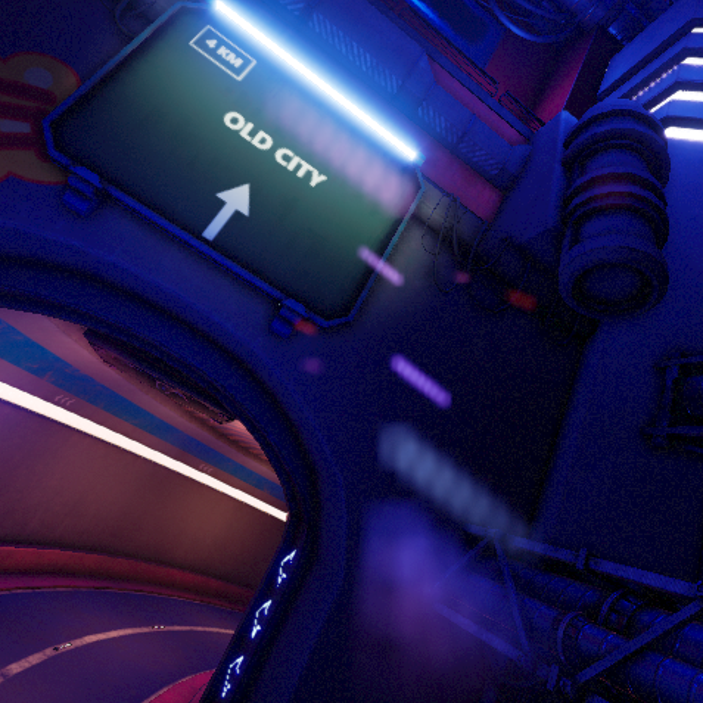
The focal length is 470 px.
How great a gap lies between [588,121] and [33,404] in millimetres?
28215

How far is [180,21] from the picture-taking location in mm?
11572

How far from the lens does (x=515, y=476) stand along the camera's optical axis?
13.3 metres

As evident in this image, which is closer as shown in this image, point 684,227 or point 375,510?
point 375,510

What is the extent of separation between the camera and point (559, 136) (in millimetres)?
15881

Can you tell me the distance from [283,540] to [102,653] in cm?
1556

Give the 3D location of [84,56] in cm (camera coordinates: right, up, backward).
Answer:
(-622, 700, -1132)

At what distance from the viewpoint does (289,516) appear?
625 inches

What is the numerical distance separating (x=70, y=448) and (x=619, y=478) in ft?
94.9

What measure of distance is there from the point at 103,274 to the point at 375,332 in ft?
22.5

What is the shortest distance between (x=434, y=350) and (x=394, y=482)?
12.1ft

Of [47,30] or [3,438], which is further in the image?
[3,438]

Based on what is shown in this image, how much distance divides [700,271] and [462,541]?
11.6 meters

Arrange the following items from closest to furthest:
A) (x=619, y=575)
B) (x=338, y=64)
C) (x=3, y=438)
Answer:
(x=619, y=575), (x=338, y=64), (x=3, y=438)

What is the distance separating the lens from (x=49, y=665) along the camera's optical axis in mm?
21663

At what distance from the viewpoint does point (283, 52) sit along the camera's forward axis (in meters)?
11.7

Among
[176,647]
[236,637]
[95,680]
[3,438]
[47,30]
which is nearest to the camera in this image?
[47,30]

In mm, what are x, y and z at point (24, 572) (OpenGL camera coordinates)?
(-18021, -12169, -29513)

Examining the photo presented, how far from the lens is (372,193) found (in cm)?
1258

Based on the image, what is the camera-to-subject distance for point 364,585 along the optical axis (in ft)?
37.6

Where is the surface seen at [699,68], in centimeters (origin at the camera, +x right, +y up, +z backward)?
(1542, 1253, -1848)

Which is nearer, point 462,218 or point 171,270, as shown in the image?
point 171,270

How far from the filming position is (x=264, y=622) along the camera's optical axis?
525 inches
